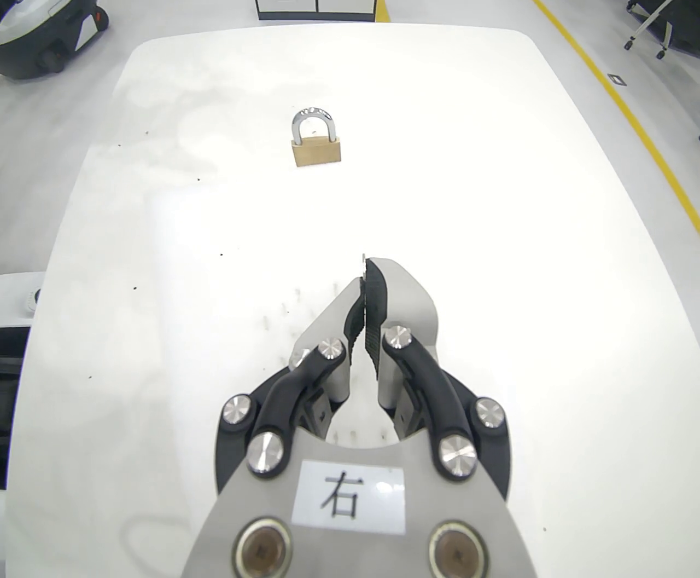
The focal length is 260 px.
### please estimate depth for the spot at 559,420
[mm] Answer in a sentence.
The camera sees the spot at 559,420 at a depth of 188 mm.

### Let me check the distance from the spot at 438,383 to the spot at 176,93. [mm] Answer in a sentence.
The estimated distance from the spot at 176,93 to the spot at 438,383 is 431 mm.

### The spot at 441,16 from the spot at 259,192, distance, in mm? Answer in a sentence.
The spot at 441,16 and the spot at 259,192 sit about 2521 mm from each other.

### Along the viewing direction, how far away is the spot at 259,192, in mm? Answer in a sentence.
The distance from the camera to the spot at 259,192 comes out to 252 mm.

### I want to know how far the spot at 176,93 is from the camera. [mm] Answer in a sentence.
Seen from the camera, the spot at 176,93 lies at a depth of 310 mm.

